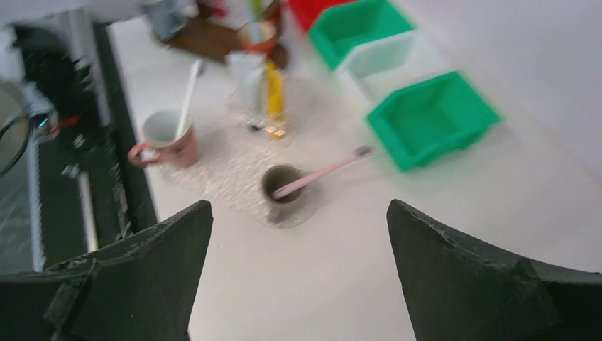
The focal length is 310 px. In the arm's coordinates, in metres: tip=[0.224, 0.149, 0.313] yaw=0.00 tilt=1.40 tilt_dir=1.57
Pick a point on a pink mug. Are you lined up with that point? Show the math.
Pink mug: at (176, 150)
Going straight down, the gripper lands at: (299, 293)
Error right in the picture ≈ -0.179 m
Error up in the picture ≈ 0.185 m
Picture right, in the arm's axes = (cos(yaw), sin(yaw)) = (cos(0.00), sin(0.00)) = (1.000, 0.000)
Picture up, in the arm's axes = (-sin(yaw), cos(yaw)) = (0.000, 1.000)
Move = error right * picture right + error up * picture up = -0.179 * (1.000, 0.000) + 0.185 * (0.000, 1.000) = (-0.179, 0.185) m
Target = tip + move = (0.224, 0.149) + (-0.179, 0.185) = (0.045, 0.334) m
Length of the move = sqrt((-0.179)^2 + 0.185^2) = 0.257 m
Lined up (within 0.02 m)? 0.257 >= 0.02, so no
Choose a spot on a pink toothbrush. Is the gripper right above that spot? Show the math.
Pink toothbrush: at (362, 152)
Going straight down, the gripper lands at: (299, 293)
Error right in the picture ≈ 0.078 m
Error up in the picture ≈ 0.148 m
Picture right, in the arm's axes = (cos(yaw), sin(yaw)) = (cos(0.00), sin(0.00)) = (1.000, 0.000)
Picture up, in the arm's axes = (-sin(yaw), cos(yaw)) = (0.000, 1.000)
Move = error right * picture right + error up * picture up = 0.078 * (1.000, 0.000) + 0.148 * (0.000, 1.000) = (0.078, 0.148) m
Target = tip + move = (0.224, 0.149) + (0.078, 0.148) = (0.302, 0.297) m
Length of the move = sqrt(0.078^2 + 0.148^2) = 0.167 m
Lined up (within 0.02 m)? 0.167 >= 0.02, so no
